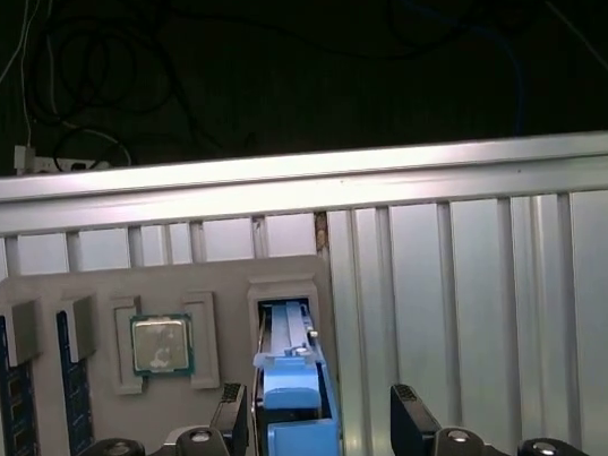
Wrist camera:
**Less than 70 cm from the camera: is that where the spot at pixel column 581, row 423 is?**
Yes.

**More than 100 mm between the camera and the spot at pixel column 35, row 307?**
Yes.

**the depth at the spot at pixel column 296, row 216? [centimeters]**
28.8 cm or so.

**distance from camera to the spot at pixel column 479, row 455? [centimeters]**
About 9.6 cm.

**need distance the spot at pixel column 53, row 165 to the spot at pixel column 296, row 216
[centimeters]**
About 102.1 cm.

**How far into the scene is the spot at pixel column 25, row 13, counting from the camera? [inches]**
Around 42.8 in.

